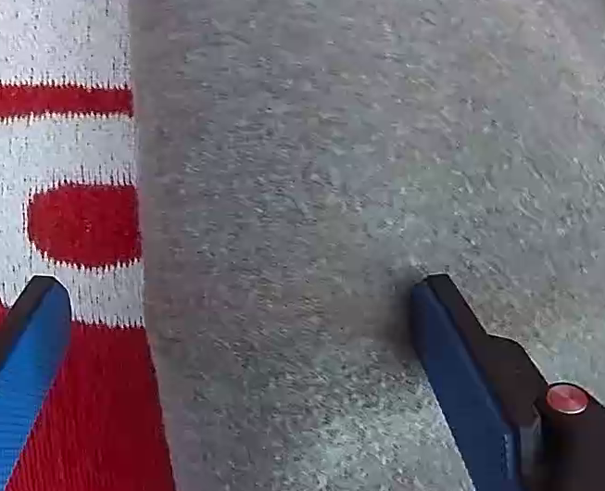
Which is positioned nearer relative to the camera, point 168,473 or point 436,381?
point 436,381

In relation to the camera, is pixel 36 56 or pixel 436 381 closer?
pixel 436 381

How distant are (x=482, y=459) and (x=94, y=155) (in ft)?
0.394

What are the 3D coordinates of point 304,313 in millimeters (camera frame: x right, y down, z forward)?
(0, 13, 108)

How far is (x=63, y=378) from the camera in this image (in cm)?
14.4

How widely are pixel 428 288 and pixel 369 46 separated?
50 mm

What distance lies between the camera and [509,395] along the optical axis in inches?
3.14

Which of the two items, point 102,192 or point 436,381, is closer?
point 436,381

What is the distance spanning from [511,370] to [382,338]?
3.1 centimetres

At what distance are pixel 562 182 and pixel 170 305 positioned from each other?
0.091 meters

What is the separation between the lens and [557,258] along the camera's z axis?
12.4cm

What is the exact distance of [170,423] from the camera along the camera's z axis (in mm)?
111

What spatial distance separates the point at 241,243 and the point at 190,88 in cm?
3.2

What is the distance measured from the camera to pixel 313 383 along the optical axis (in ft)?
0.352

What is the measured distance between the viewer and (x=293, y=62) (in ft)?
0.359

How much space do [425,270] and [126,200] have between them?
81 mm

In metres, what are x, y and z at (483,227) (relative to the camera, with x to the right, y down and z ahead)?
(0.038, -0.003, 0.118)

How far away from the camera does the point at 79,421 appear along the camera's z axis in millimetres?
145

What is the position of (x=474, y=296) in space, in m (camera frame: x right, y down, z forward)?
(0.036, 0.012, 0.117)

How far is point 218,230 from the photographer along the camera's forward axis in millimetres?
107

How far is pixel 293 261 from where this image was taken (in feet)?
0.355
